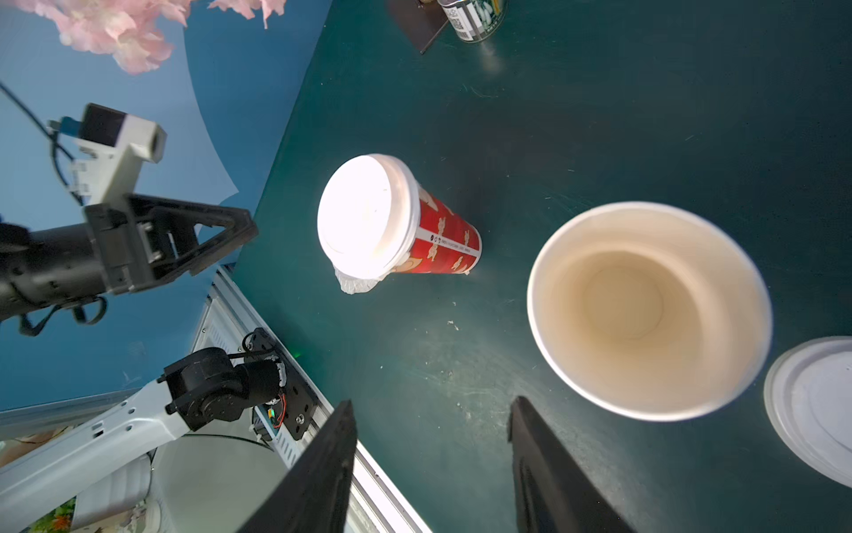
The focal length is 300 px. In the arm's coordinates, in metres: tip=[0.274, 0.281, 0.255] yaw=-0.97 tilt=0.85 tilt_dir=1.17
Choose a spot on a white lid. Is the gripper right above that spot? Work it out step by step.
White lid: pixel (368, 215)
Spot straight below the gripper: (554, 355)
Error right in the picture ≈ -0.087 m
Error up in the picture ≈ 0.099 m
Picture right, in the arm's axes = (cos(yaw), sin(yaw)) = (cos(-0.97), sin(-0.97)) = (0.565, -0.825)
Picture up, in the arm's axes = (-sin(yaw), cos(yaw)) = (0.825, 0.565)
Move = error right * picture right + error up * picture up = -0.087 * (0.565, -0.825) + 0.099 * (0.825, 0.565) = (0.033, 0.128) m
Goal = tip + move = (0.274, 0.281) + (0.033, 0.128) = (0.307, 0.409) m
Length of the move = sqrt(0.033^2 + 0.128^2) = 0.132 m
Lined up (within 0.02 m)? 0.132 >= 0.02, so no
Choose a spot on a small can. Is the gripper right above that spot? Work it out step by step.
Small can: pixel (471, 32)
Spot straight below the gripper: (554, 355)
Error right in the picture ≈ -0.064 m
Error up in the picture ≈ 0.372 m
Picture right, in the arm's axes = (cos(yaw), sin(yaw)) = (cos(-0.97), sin(-0.97)) = (0.565, -0.825)
Picture up, in the arm's axes = (-sin(yaw), cos(yaw)) = (0.825, 0.565)
Move = error right * picture right + error up * picture up = -0.064 * (0.565, -0.825) + 0.372 * (0.825, 0.565) = (0.271, 0.263) m
Goal = tip + move = (0.274, 0.281) + (0.271, 0.263) = (0.545, 0.544) m
Length of the move = sqrt(0.271^2 + 0.263^2) = 0.378 m
Lined up (within 0.02 m)? 0.378 >= 0.02, so no
